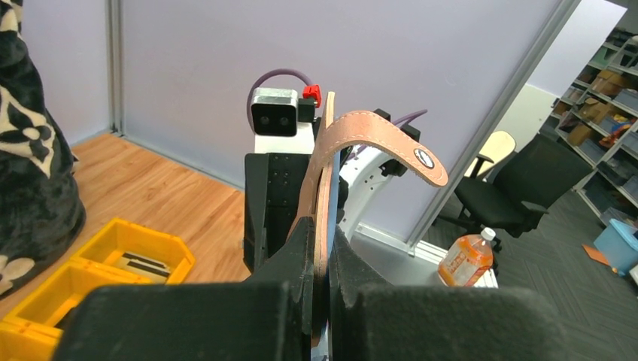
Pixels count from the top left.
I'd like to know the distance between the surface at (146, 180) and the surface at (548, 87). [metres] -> 3.8
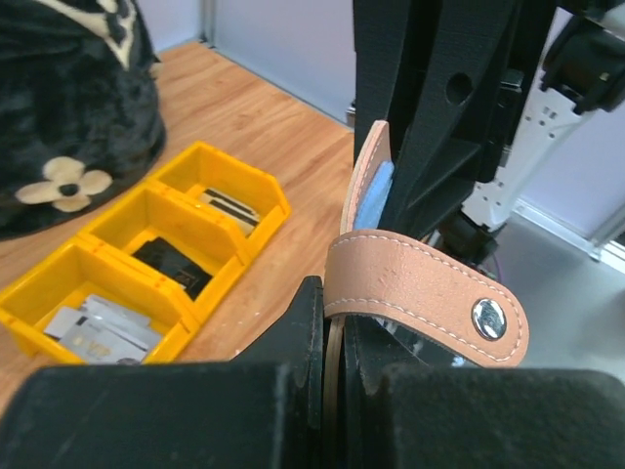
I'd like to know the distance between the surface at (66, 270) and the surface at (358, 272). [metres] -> 0.5
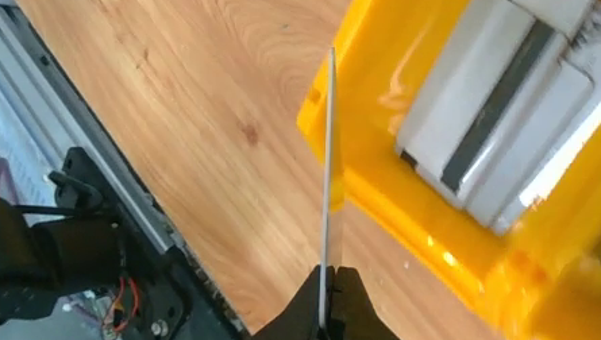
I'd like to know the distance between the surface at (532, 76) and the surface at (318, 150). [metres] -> 0.1
